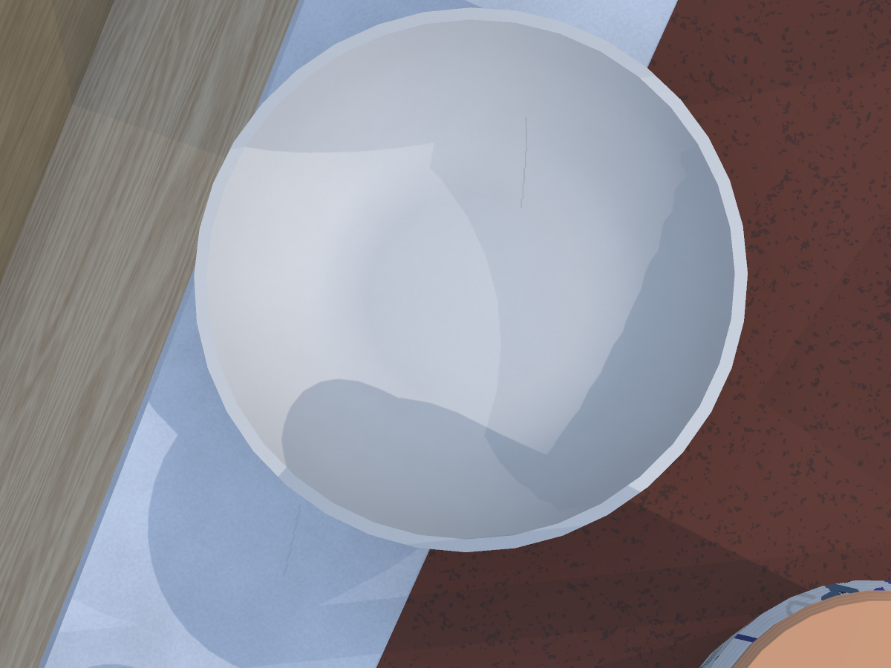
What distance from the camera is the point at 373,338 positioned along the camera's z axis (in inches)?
22.39

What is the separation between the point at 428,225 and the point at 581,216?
0.126 feet

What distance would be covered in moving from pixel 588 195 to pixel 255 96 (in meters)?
0.886

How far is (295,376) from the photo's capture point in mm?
559

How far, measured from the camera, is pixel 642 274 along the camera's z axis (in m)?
0.562

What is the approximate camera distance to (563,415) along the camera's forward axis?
1.840 feet

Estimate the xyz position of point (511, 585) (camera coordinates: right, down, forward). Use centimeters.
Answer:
(1.6, 6.2, 56.0)

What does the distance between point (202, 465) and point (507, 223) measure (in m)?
0.097

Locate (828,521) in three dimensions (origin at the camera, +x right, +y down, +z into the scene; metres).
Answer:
(0.093, 0.046, 0.557)

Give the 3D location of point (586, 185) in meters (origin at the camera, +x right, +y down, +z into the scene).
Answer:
(0.035, -0.037, 0.569)

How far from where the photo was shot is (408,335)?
56.8cm

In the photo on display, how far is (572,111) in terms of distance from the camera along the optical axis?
563 mm

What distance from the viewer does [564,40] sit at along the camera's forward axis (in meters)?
0.549

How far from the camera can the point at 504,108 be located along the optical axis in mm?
568

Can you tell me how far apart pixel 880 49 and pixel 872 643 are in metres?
0.212

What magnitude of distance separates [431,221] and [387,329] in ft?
0.096

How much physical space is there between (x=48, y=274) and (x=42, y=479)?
12.8 cm

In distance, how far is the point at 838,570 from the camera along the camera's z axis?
555 millimetres
